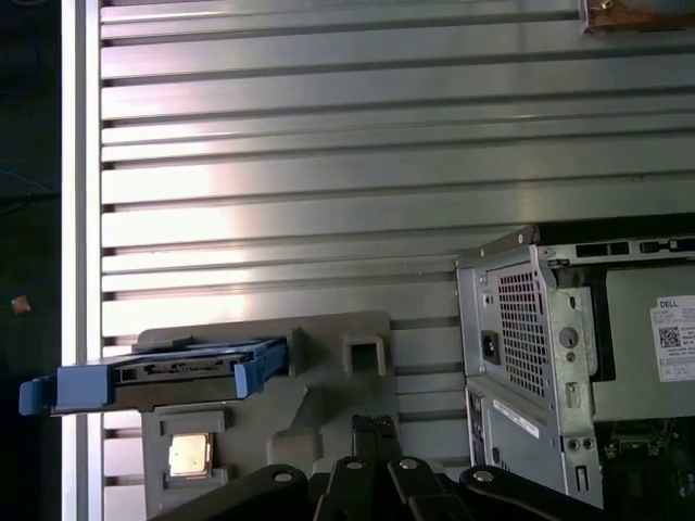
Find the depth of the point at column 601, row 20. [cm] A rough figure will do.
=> 39 centimeters from the camera.
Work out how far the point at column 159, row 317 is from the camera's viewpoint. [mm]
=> Approximately 377 millimeters.
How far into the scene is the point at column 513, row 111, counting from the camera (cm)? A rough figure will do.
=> Roughly 39 centimeters from the viewpoint.
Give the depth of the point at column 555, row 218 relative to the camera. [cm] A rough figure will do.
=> About 38 centimeters.
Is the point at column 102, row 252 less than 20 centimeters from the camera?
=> No.
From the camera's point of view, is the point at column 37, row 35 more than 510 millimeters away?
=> Yes.
